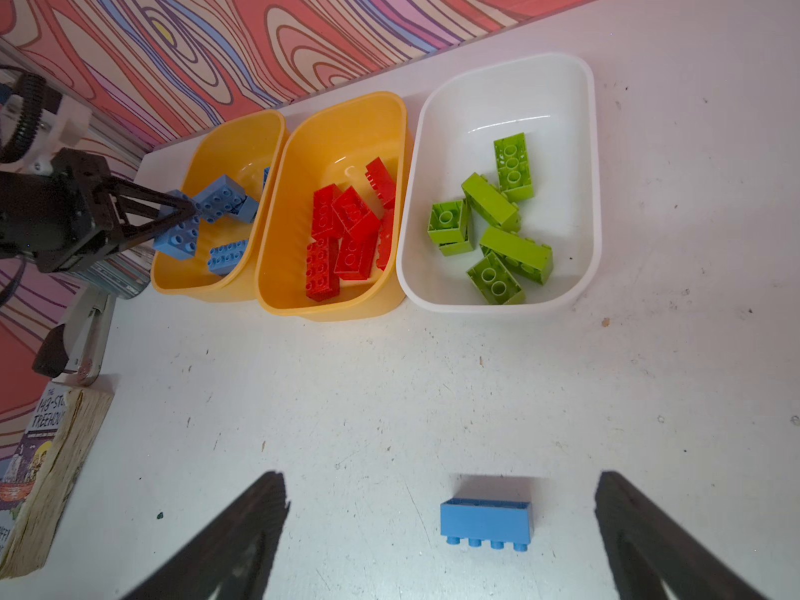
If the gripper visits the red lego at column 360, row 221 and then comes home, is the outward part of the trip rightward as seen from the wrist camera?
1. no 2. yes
1
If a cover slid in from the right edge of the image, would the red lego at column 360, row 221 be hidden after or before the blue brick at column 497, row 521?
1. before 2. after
2
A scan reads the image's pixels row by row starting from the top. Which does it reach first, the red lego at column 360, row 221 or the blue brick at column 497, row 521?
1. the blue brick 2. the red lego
2
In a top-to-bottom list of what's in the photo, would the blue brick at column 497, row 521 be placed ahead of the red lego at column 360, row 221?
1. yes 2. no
2
